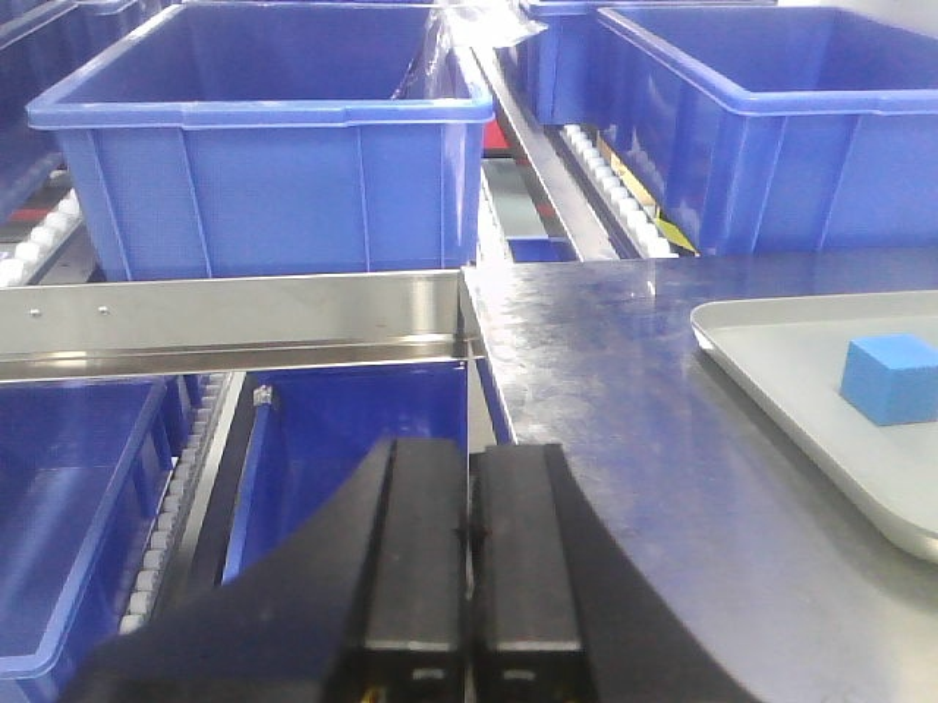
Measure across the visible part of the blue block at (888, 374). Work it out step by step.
Real size: about 4.9 cm
Endpoints: (888, 334), (888, 425)
Apparent size = 425 - 334 = 91 px
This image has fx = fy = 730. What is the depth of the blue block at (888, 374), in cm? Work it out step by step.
Depth = focal length * real size / apparent size = 730 * 4.9 / 91 = 39.3 cm
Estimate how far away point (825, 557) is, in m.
0.308
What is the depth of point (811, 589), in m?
0.293
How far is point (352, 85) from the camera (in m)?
0.985
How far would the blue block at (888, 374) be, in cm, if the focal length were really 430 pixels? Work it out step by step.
Depth = focal length * real size / apparent size = 430 * 4.9 / 91 = 23.2 cm
